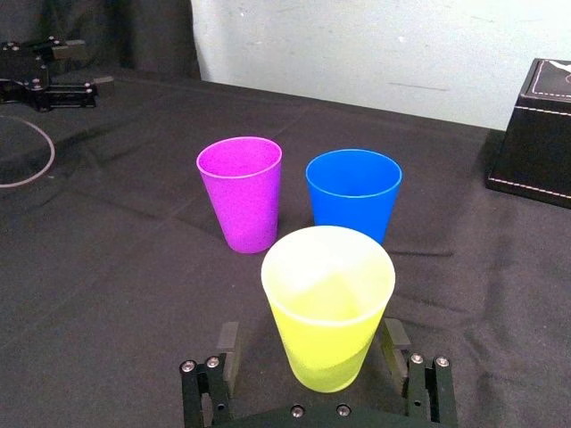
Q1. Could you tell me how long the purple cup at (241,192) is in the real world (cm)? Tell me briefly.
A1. It measures roughly 9.5 cm.

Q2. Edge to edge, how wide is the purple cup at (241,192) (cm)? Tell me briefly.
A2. That'd be about 5.4 cm.

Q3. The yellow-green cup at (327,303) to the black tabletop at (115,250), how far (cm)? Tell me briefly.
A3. It's about 20.5 cm.

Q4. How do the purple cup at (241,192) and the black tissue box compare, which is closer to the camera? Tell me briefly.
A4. The nearer one is the purple cup.

